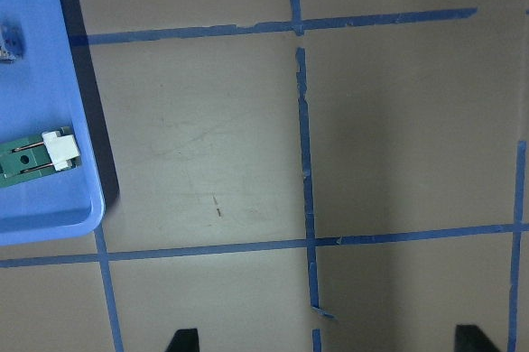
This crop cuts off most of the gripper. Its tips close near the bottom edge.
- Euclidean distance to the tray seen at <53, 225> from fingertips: 39.6 centimetres.
